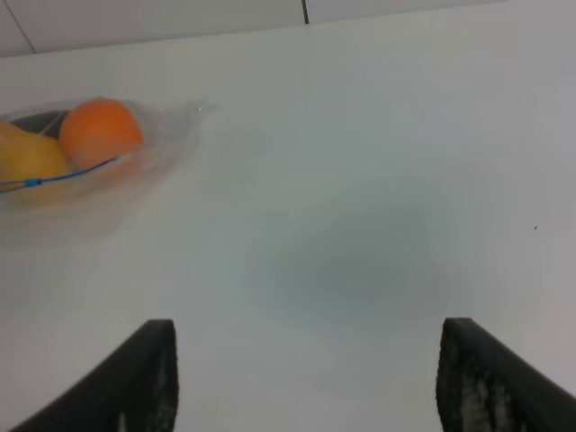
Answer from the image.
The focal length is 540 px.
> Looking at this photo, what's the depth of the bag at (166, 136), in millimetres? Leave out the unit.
516
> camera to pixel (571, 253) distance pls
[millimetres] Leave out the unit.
363
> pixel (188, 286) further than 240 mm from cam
Yep.
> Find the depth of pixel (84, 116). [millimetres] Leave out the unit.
491
